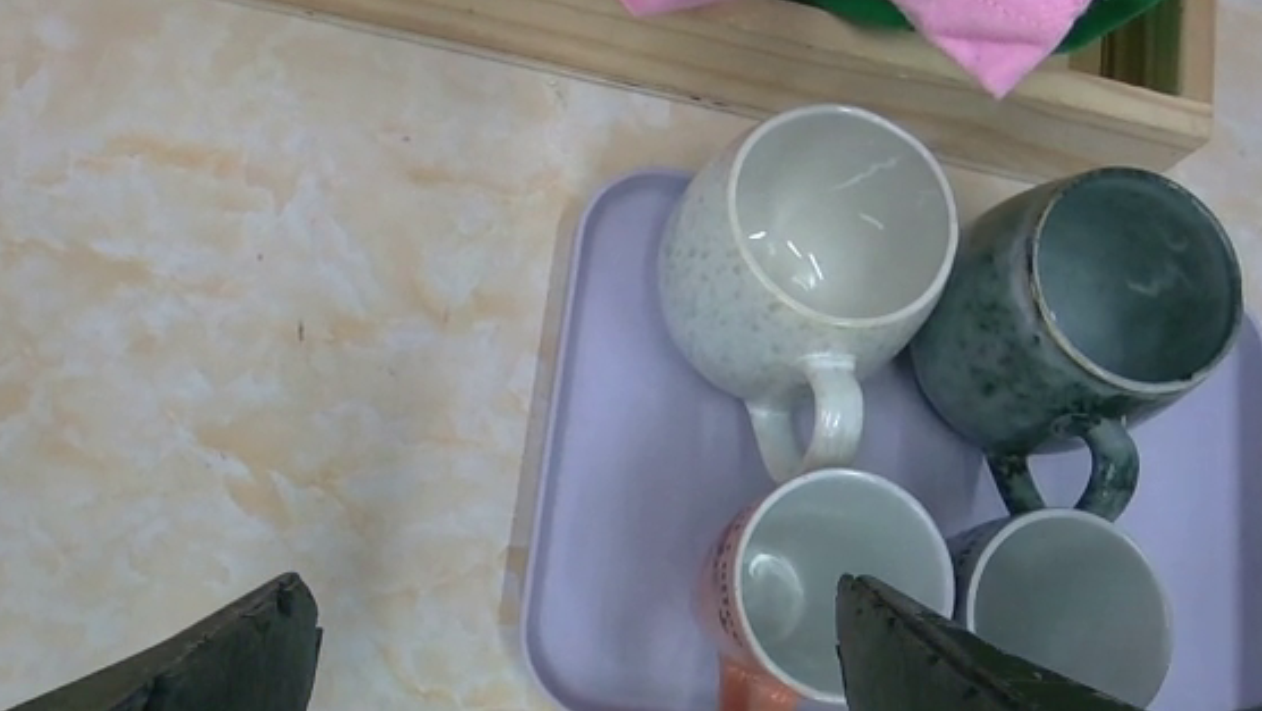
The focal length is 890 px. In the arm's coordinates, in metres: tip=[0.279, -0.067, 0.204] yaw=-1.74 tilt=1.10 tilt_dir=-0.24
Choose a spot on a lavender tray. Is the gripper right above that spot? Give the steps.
Lavender tray: at (648, 466)
Where the gripper would land: (517, 649)
Offset right in the picture ≈ 0.050 m
Offset up in the picture ≈ 0.070 m
Picture right, in the arm's axes = (cos(yaw), sin(yaw)) = (cos(-1.74), sin(-1.74)) = (-0.168, -0.986)
Picture up, in the arm's axes = (-sin(yaw), cos(yaw)) = (0.986, -0.168)
Move = offset right × picture right + offset up × picture up = 0.050 × (-0.168, -0.986) + 0.070 × (0.986, -0.168) = (0.061, -0.061) m
Goal = tip + move = (0.279, -0.067) + (0.061, -0.061) = (0.340, -0.128) m
Distance to move = √(0.061² + (-0.061)²) = 0.086 m
Lined up (within 0.02 m)? 0.086 ≥ 0.02, so no
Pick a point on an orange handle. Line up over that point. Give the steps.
Orange handle: at (754, 705)
Where the gripper would land: (517, 649)
Offset right in the picture ≈ 0.068 m
Offset up in the picture ≈ -0.020 m
Picture right, in the arm's axes = (cos(yaw), sin(yaw)) = (cos(-1.74), sin(-1.74)) = (-0.168, -0.986)
Picture up, in the arm's axes = (-sin(yaw), cos(yaw)) = (0.986, -0.168)
Move = offset right × picture right + offset up × picture up = 0.068 × (-0.168, -0.986) + (-0.020) × (0.986, -0.168) = (-0.031, -0.064) m
Goal = tip + move = (0.279, -0.067) + (-0.031, -0.064) = (0.248, -0.131) m
Distance to move = √((-0.031)² + (-0.064)²) = 0.071 m
Lined up before the move (within 0.02 m)? 0.071 ≥ 0.02, so no
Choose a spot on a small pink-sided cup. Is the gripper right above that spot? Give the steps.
Small pink-sided cup: at (836, 523)
Where the gripper would land: (517, 649)
Offset right in the picture ≈ 0.104 m
Offset up in the picture ≈ 0.040 m
Picture right, in the arm's axes = (cos(yaw), sin(yaw)) = (cos(-1.74), sin(-1.74)) = (-0.168, -0.986)
Picture up, in the arm's axes = (-sin(yaw), cos(yaw)) = (0.986, -0.168)
Move = offset right × picture right + offset up × picture up = 0.104 × (-0.168, -0.986) + 0.040 × (0.986, -0.168) = (0.022, -0.109) m
Goal = tip + move = (0.279, -0.067) + (0.022, -0.109) = (0.301, -0.176) m
Distance to move = √(0.022² + (-0.109)²) = 0.111 m
Lined up (within 0.02 m)? 0.111 ≥ 0.02, so no
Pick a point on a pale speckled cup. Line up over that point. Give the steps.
Pale speckled cup: at (804, 257)
Where the gripper would land: (517, 649)
Offset right in the picture ≈ 0.112 m
Offset up in the picture ≈ 0.155 m
Picture right, in the arm's axes = (cos(yaw), sin(yaw)) = (cos(-1.74), sin(-1.74)) = (-0.168, -0.986)
Picture up, in the arm's axes = (-sin(yaw), cos(yaw)) = (0.986, -0.168)
Move = offset right × picture right + offset up × picture up = 0.112 × (-0.168, -0.986) + 0.155 × (0.986, -0.168) = (0.134, -0.136) m
Goal = tip + move = (0.279, -0.067) + (0.134, -0.136) = (0.413, -0.203) m
Distance to move = √(0.134² + (-0.136)²) = 0.191 m
Lined up before the move (within 0.02 m)? 0.191 ≥ 0.02, so no
